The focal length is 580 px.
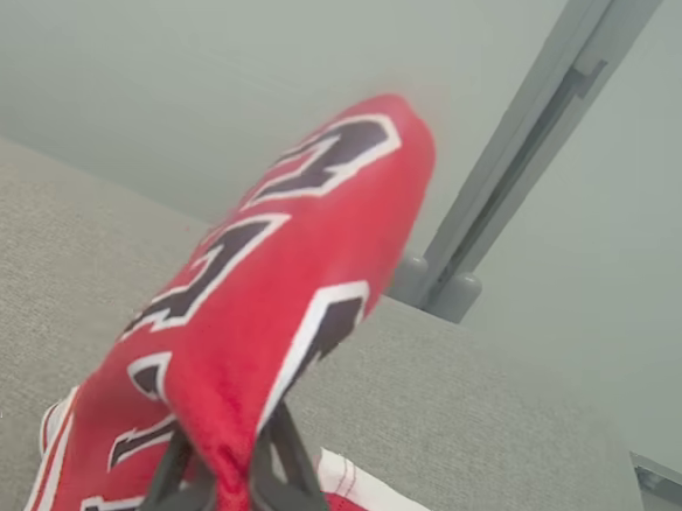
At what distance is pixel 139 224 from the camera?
0.445 metres

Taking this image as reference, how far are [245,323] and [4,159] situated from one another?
457 millimetres

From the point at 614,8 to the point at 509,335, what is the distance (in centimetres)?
37.1

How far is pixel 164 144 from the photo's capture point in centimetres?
75.4

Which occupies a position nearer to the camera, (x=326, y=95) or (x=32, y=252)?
(x=32, y=252)

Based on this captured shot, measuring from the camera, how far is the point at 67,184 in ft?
1.498

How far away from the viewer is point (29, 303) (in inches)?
13.13

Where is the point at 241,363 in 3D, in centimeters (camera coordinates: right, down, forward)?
(-1.6, 1.7, 9.1)

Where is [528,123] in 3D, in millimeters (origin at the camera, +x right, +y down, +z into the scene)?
(183, -129, 661)

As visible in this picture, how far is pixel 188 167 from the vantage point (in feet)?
2.510

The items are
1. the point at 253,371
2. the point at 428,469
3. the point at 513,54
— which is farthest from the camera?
the point at 513,54

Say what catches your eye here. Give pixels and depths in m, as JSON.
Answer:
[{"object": "jersey", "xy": [273, 281], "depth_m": 0.099}]

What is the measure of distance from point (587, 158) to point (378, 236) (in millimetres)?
612

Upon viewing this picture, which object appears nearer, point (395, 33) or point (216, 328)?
point (216, 328)

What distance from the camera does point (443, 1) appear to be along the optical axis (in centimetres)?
62.2

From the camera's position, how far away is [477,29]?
62.8 cm

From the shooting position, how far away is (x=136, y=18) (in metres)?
0.680

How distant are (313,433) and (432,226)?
17.13 inches
